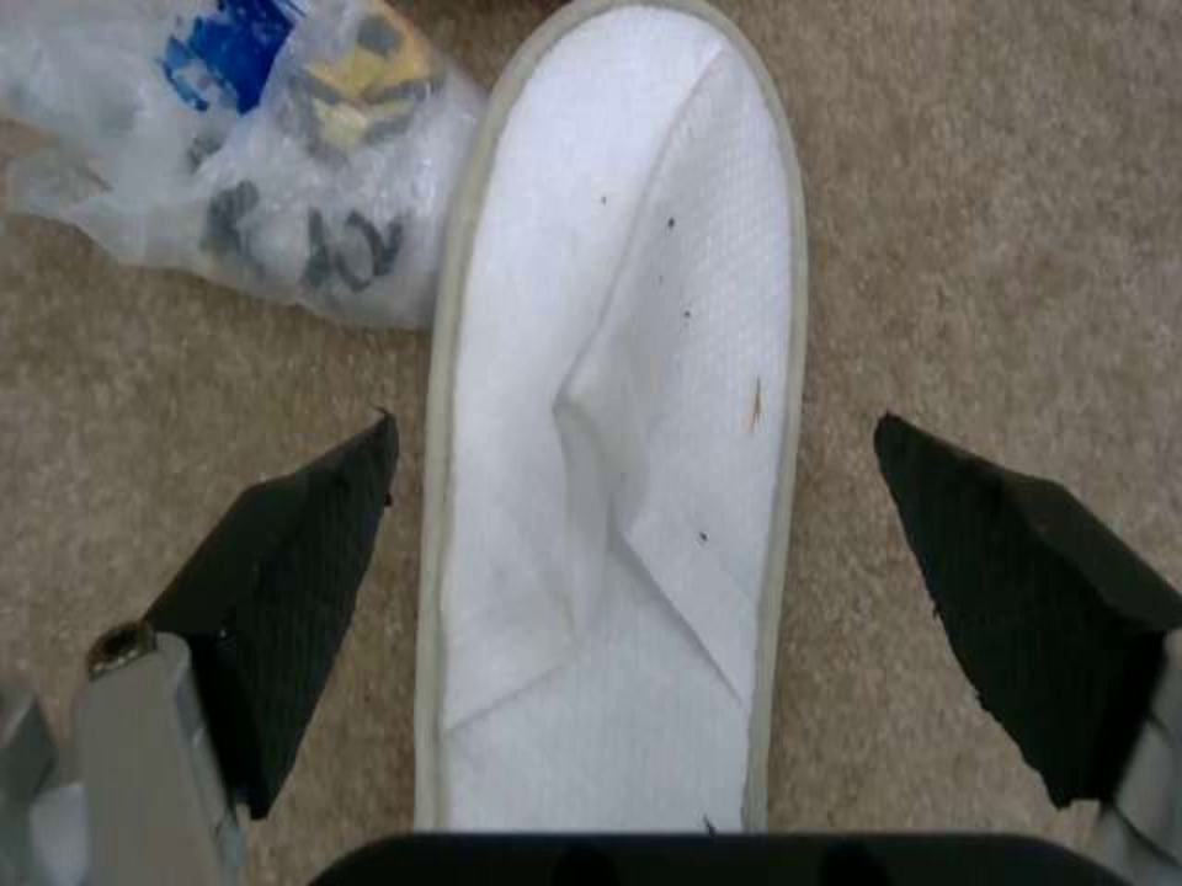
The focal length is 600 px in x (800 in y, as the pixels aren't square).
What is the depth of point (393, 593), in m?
0.176
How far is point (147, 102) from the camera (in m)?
0.161
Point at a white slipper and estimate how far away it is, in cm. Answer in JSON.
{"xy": [642, 533], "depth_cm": 15.4}
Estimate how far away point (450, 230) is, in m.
0.170
